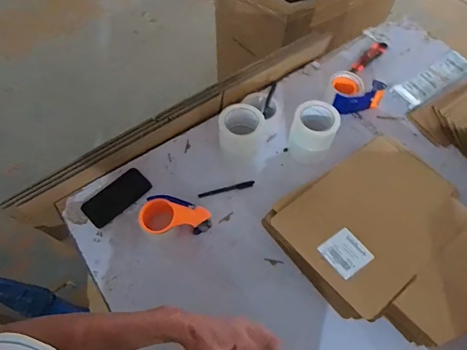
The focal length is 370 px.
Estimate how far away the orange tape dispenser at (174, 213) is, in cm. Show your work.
Edge pixels: (138, 215), (211, 216)
Real size across the view ≈ 16.1 cm
Apparent size = √((211 − 138)² + (216 − 215)²) = 73 px
Distance from the camera = focal length × real size ÷ apparent size = 370 × 16.1 ÷ 73 = 81.6 cm
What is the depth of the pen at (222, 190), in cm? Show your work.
Edge pixels: (198, 196), (254, 182)
Real size across the view ≈ 14.2 cm
Apparent size = √((254 − 198)² + (196 − 182)²) = 58 px
Distance from the camera = focal length × real size ÷ apparent size = 370 × 14.2 ÷ 58 = 90.6 cm
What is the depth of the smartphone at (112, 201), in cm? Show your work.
Edge pixels: (88, 219), (145, 177)
Real size across the view ≈ 16.8 cm
Apparent size = √((145 − 88)² + (219 − 177)²) = 71 px
Distance from the camera = focal length × real size ÷ apparent size = 370 × 16.8 ÷ 71 = 87.5 cm
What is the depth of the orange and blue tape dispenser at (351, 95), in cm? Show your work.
Edge pixels: (325, 93), (384, 93)
Real size across the view ≈ 16.1 cm
Apparent size = 384 − 325 = 59 px
Distance from the camera = focal length × real size ÷ apparent size = 370 × 16.1 ÷ 59 = 101.0 cm
